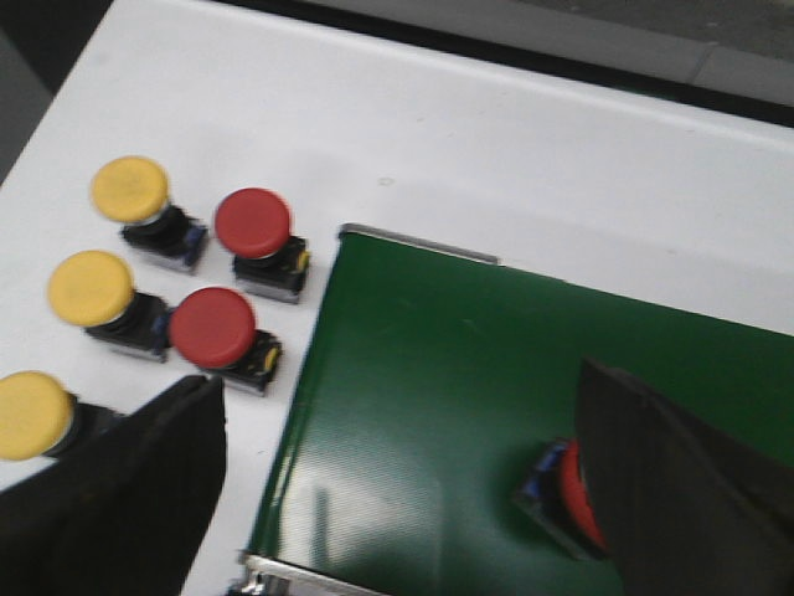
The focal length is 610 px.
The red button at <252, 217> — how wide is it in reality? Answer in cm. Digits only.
3.6
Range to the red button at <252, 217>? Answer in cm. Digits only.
29.2
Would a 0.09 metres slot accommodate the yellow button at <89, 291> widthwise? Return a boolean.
true
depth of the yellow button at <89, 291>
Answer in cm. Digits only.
27.6
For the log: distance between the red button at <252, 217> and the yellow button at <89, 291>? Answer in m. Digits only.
0.079
